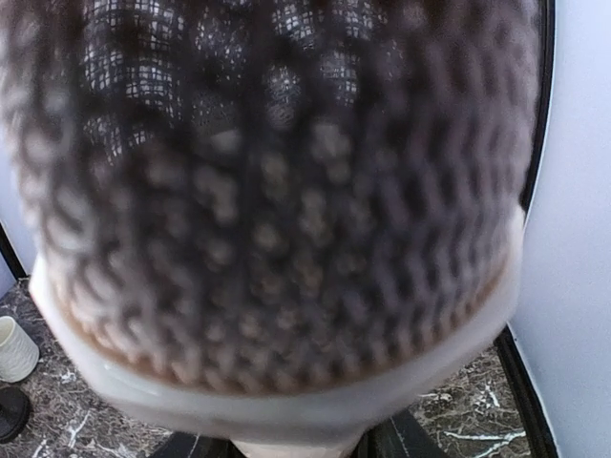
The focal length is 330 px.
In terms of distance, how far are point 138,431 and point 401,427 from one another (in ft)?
1.461

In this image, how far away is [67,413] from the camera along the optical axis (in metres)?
0.364

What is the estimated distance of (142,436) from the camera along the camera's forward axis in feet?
1.143

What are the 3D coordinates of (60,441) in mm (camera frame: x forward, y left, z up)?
(321, 345, -309)

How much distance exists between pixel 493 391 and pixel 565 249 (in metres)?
0.229

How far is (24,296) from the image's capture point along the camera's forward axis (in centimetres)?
60.6

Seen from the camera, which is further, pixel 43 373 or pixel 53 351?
pixel 53 351

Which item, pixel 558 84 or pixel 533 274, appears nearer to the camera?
pixel 558 84

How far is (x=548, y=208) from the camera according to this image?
0.406 metres

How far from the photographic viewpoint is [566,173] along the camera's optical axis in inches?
13.96

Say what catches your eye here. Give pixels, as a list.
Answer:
- microphone (278, 191)

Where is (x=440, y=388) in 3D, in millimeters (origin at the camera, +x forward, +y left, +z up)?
(391, -201, -223)

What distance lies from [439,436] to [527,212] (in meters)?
0.389

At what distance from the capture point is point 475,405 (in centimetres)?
35.5

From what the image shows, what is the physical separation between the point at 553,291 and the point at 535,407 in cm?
17.8

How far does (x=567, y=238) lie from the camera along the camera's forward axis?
1.172 feet

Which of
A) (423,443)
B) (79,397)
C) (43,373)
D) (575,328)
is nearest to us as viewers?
(423,443)

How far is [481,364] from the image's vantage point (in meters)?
0.412
